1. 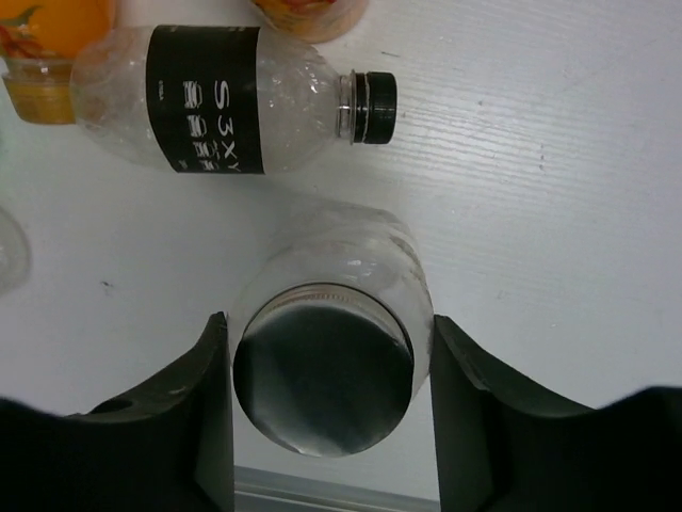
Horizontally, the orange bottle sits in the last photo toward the left.
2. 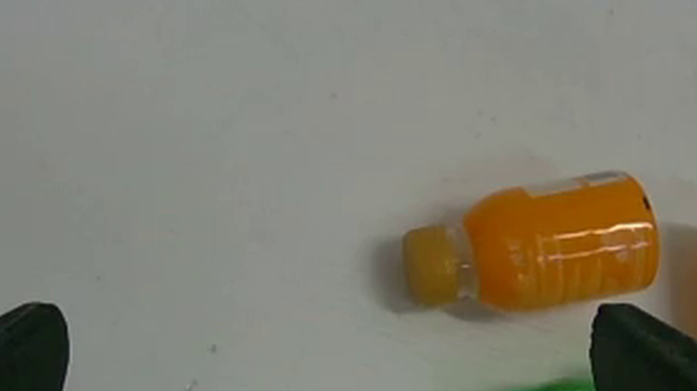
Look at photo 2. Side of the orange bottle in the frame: right.
